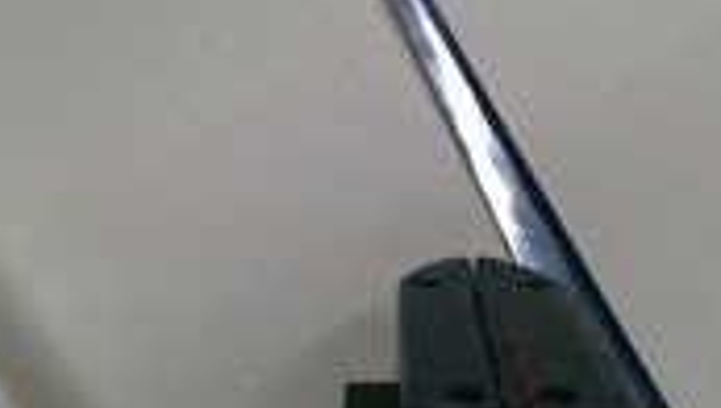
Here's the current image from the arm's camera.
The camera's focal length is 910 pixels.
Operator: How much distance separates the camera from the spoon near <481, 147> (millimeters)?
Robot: Somewhere near 129 millimeters.
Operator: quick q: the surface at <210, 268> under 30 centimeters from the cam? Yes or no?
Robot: yes
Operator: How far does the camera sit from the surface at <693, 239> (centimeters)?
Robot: That's 12.1 centimeters.
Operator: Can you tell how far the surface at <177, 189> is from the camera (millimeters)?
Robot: I'd estimate 127 millimeters.
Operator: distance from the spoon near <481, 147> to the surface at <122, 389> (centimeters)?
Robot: ~5.9 centimeters
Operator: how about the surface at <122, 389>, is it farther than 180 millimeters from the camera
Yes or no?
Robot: no
